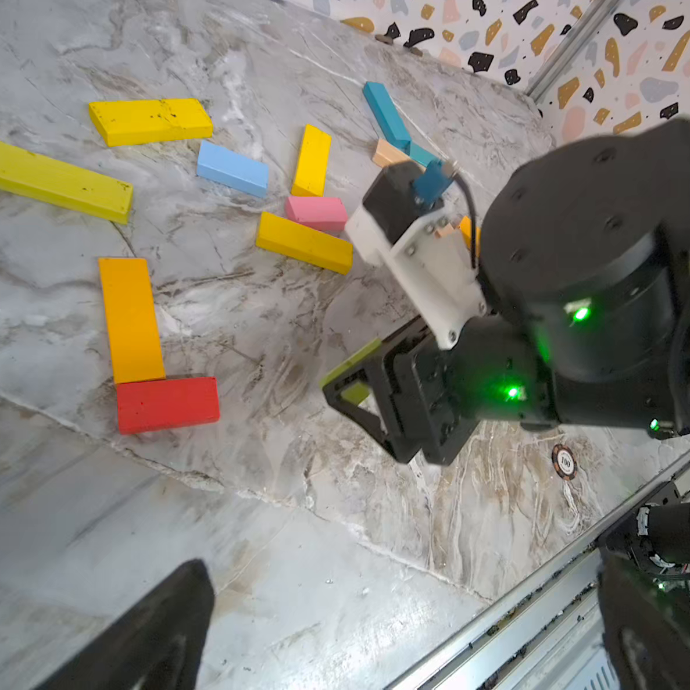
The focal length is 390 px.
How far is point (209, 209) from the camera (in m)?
0.349
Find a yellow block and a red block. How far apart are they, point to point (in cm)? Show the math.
Yellow block: at (0, 165), depth ≈ 26.9 cm
Red block: at (160, 405), depth ≈ 26.4 cm
Difference across the image ≈ 19.1 cm
Depth difference = 26.9 − 26.4 = 0.5 cm
Total distance = √(difference across the image² + depth difference²) = √(19.1² + 0.5²) = 19.1 cm
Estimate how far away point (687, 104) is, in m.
0.670
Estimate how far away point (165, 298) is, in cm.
30.4
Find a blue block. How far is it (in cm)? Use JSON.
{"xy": [221, 165], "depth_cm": 35.3}
